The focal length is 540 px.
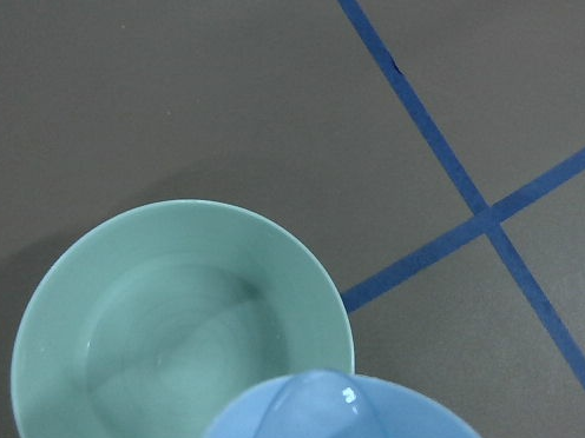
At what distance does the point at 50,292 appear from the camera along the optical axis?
7.63 inches

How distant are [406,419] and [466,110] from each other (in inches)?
7.05

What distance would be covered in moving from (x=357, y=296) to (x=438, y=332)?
0.139ft

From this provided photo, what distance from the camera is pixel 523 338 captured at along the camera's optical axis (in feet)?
0.878

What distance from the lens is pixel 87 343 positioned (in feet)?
0.735

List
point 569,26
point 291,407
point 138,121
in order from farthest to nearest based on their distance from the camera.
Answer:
point 569,26
point 138,121
point 291,407

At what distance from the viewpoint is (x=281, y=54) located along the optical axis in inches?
11.16

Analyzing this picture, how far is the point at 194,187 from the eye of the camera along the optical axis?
25.6 cm

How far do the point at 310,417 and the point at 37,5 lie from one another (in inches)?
9.11

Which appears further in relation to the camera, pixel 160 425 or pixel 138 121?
pixel 138 121

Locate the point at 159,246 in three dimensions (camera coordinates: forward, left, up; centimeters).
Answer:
(22.5, 5.5, -1.2)

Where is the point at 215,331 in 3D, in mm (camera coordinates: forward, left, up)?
(238, 34, -50)

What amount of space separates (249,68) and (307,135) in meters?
0.046

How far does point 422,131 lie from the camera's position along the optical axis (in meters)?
0.288

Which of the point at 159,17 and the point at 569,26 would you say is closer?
the point at 159,17

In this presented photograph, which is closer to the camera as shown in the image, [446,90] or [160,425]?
[160,425]

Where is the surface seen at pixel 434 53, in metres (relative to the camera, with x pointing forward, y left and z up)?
(0.302, -0.078, 0.091)

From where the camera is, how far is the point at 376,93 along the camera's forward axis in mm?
288

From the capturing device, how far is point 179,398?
0.751 feet

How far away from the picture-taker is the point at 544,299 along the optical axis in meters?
0.276

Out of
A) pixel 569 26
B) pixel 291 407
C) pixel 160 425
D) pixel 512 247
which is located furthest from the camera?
pixel 569 26

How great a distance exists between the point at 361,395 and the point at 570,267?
160 millimetres

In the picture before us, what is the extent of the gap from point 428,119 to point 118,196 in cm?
16.3
